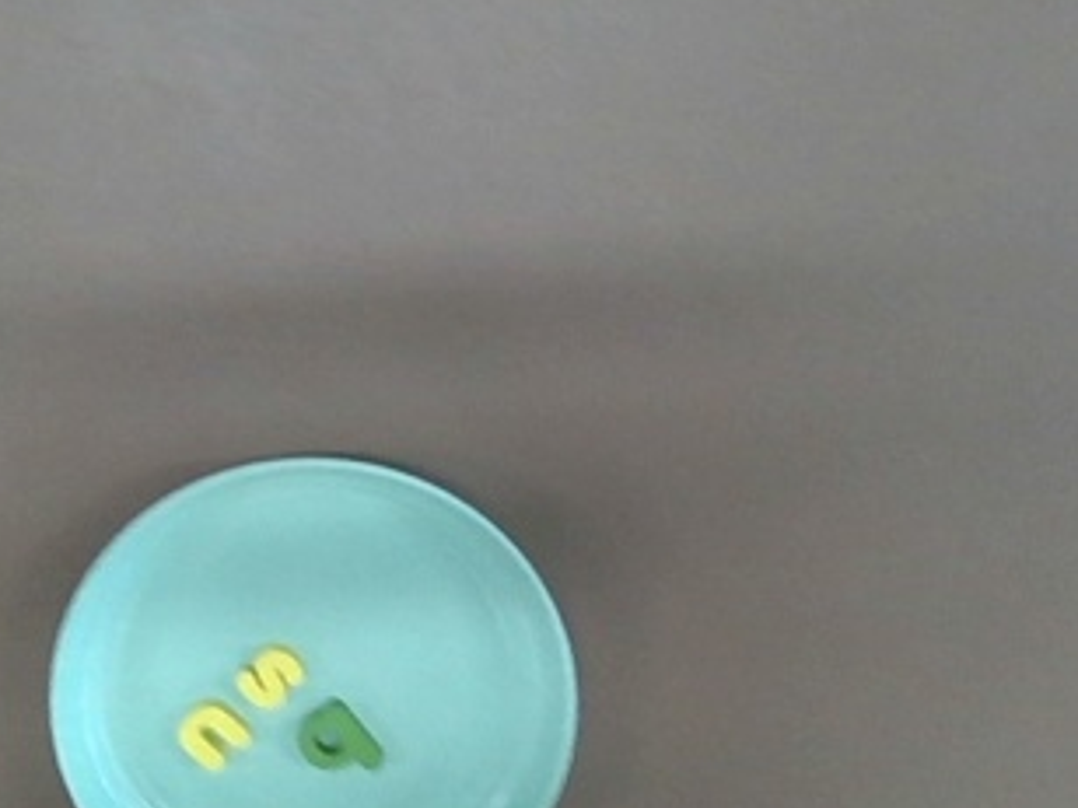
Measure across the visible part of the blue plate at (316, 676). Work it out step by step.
Physical size ≈ 19.7 cm
Edges: (54, 703), (575, 703)
Size in pixels = 575 − 54 = 521 px
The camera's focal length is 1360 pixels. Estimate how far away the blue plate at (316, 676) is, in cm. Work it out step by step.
Distance = focal length × physical size / size in pixels = 1360 × 19.7 / 521 = 51.4 cm
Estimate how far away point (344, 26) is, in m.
0.485
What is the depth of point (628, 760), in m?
0.544
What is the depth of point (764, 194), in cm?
49.8
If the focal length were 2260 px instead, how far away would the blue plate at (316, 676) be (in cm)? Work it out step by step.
Distance = focal length × physical size / size in pixels = 2260 × 19.7 / 521 = 85.5 cm
